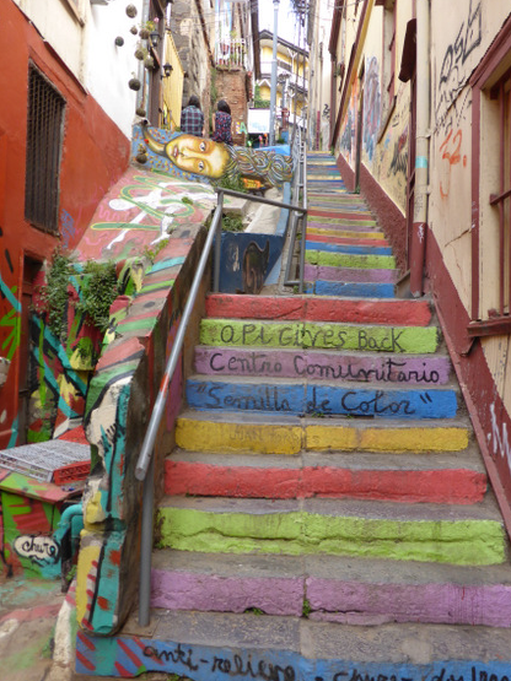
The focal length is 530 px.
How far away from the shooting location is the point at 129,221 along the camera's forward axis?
8232 mm

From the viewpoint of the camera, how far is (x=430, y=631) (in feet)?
7.95

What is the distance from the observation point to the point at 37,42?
6220mm

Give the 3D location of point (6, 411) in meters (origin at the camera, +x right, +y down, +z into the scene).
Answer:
(-2.59, 0.74, 5.52)

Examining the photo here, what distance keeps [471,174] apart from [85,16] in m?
6.76

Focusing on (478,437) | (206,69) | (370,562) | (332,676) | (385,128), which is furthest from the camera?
(206,69)

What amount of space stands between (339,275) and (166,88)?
993 centimetres

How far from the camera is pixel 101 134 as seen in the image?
28.1 ft

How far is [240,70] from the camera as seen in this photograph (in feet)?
66.5

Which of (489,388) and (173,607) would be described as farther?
(489,388)

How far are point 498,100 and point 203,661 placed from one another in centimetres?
349

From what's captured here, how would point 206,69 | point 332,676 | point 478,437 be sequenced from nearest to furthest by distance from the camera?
1. point 332,676
2. point 478,437
3. point 206,69

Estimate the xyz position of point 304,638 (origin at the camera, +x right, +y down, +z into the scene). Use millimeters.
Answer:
(217, 1336, 2372)

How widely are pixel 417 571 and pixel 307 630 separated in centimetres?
62

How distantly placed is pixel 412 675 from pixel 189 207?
7.41m

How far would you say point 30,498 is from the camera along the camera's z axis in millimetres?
3593

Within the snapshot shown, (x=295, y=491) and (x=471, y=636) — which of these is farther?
(x=295, y=491)

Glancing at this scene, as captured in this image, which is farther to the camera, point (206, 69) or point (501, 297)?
point (206, 69)

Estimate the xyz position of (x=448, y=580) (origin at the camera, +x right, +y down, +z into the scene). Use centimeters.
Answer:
(92, 114, 252)

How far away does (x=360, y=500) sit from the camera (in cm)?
298

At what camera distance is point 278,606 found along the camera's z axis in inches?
99.8

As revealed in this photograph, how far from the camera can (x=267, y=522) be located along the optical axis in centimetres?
280

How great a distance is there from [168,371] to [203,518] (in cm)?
82
